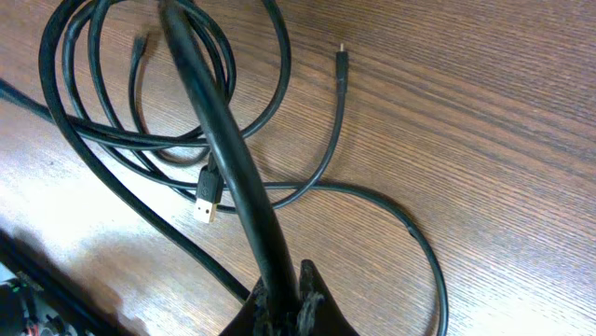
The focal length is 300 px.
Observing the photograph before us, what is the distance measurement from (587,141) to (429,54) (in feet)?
0.337

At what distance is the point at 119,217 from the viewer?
0.329m

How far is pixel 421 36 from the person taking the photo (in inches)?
7.91

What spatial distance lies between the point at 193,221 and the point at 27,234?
11.28 inches

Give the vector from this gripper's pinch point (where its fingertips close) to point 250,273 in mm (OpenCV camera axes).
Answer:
(-40, 61, 175)

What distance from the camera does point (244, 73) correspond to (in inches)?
10.02

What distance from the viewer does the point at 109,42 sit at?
1.023 ft

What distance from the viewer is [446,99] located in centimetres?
19.9

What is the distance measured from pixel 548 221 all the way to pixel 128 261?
375 mm

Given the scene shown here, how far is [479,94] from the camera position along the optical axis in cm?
19.1

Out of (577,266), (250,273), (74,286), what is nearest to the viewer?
(577,266)

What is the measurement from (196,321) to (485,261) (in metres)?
0.264

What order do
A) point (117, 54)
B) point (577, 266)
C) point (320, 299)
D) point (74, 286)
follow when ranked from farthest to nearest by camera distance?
point (74, 286) → point (117, 54) → point (577, 266) → point (320, 299)

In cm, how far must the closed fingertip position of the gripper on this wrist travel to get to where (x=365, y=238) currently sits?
14.4

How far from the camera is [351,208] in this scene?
0.230m

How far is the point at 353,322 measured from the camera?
23.7 cm

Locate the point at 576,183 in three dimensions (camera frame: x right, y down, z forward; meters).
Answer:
(0.166, 0.010, 0.176)

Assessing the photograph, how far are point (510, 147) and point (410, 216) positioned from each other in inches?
2.99

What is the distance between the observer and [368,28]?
8.41 inches

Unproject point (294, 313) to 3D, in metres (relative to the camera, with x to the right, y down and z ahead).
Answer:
(0.000, 0.034, 0.070)

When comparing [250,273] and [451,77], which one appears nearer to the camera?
[451,77]

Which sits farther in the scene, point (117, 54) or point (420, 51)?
point (117, 54)

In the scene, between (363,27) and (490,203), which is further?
(363,27)

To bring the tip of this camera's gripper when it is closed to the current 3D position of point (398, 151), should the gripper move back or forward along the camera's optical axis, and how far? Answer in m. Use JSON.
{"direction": "forward", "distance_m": 0.118}

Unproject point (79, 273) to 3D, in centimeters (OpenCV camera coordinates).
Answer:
(-26.4, 13.1, 36.5)

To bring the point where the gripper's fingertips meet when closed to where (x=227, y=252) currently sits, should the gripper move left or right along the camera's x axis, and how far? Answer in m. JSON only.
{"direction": "left", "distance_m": 0.062}

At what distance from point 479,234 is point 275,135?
163 mm
